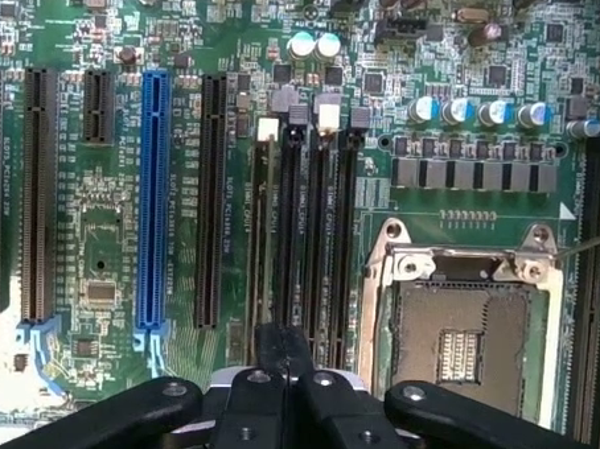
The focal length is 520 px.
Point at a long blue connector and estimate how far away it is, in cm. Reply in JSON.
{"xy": [155, 204], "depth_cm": 18.2}
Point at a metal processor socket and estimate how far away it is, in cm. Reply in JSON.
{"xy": [461, 329], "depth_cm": 19.3}
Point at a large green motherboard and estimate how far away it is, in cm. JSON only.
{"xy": [119, 256], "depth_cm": 18.9}
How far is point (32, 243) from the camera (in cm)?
18.1
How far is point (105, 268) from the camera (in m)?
0.19
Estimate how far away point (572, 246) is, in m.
0.19
